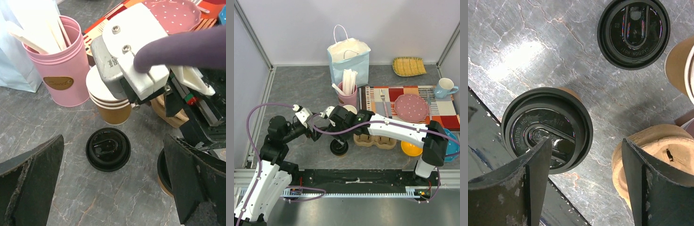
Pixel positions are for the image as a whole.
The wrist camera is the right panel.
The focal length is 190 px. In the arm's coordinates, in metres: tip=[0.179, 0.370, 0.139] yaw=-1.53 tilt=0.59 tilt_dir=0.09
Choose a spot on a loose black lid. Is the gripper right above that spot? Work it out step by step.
Loose black lid: pixel (633, 32)
Spot straight below the gripper: (588, 129)
Gap right in the image ~ 0.051 m
Gap up in the image ~ 0.096 m
Image right, in the arm's axes = (cos(yaw), sin(yaw)) = (cos(-1.53), sin(-1.53)) = (0.041, -0.999)
Image up, in the arm's axes = (-sin(yaw), cos(yaw)) = (0.999, 0.041)
Move = gap right * image right + gap up * image up = 0.051 * (0.041, -0.999) + 0.096 * (0.999, 0.041) = (0.098, -0.047) m
Goal = tip + move = (0.179, 0.370) + (0.098, -0.047) = (0.277, 0.323) m
Distance to move = sqrt(0.098**2 + (-0.047)**2) = 0.109 m
Lined up (within 0.02 m)? 0.109 >= 0.02, so no
